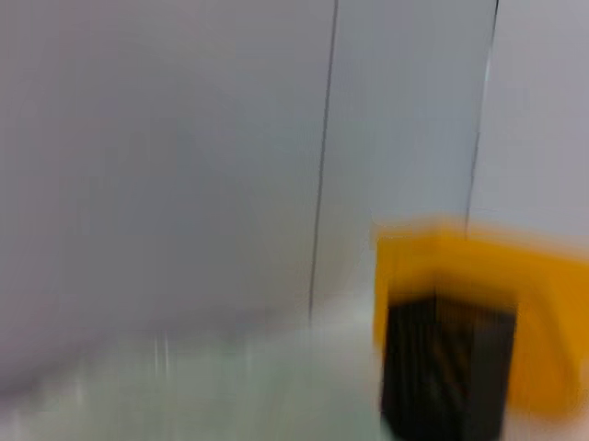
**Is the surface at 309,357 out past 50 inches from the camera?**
no

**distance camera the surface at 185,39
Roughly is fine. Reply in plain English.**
Looks like 20 inches.

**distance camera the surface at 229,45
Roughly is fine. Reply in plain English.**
Around 21 inches.

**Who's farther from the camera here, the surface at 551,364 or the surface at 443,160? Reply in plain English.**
The more distant is the surface at 443,160.

